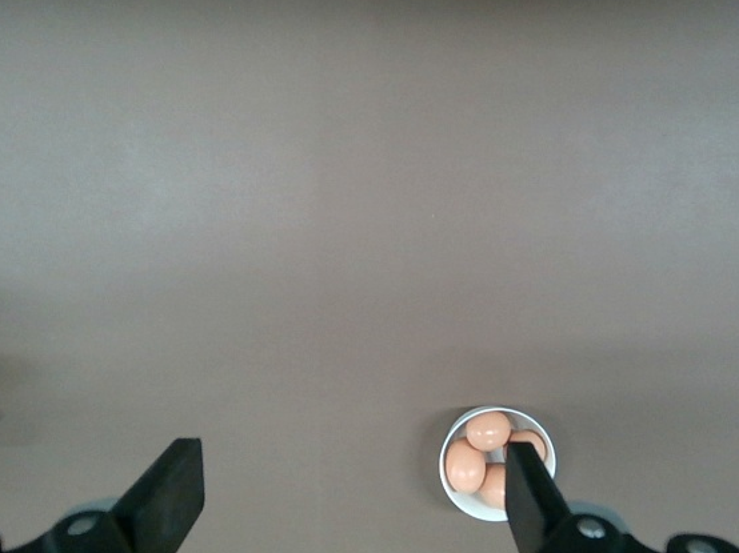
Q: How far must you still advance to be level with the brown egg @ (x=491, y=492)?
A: ~32 centimeters
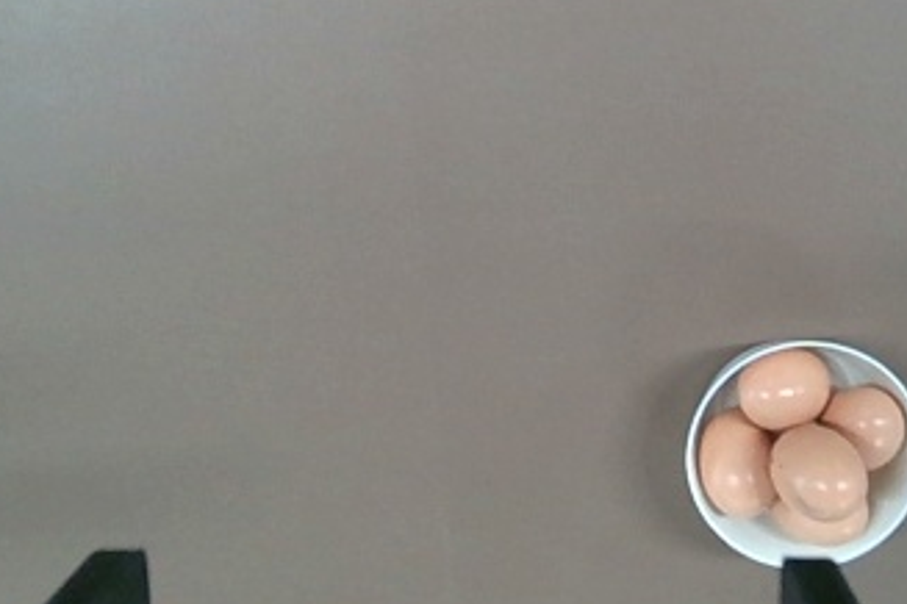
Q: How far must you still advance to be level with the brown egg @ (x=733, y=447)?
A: ~36 centimeters
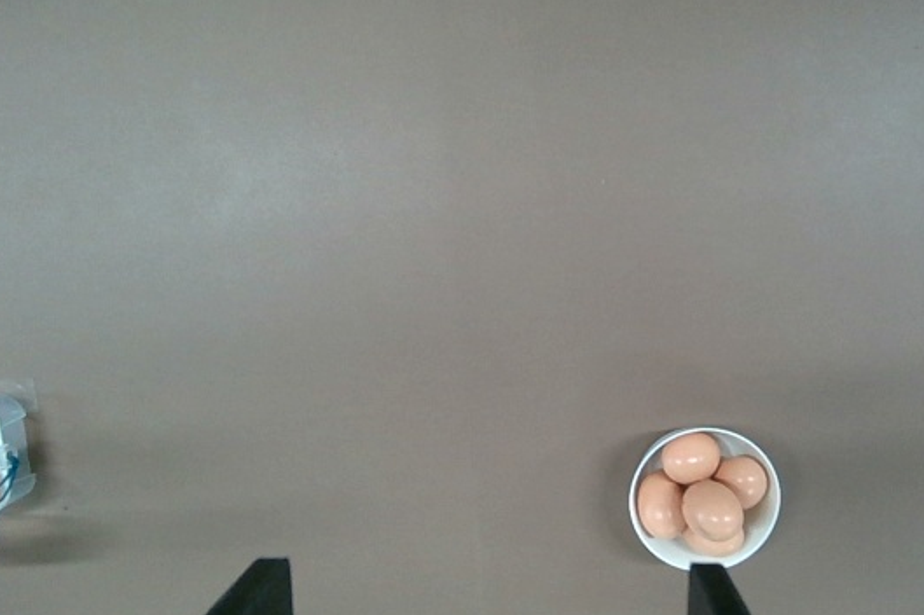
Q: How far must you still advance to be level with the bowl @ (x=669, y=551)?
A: ~36 centimeters
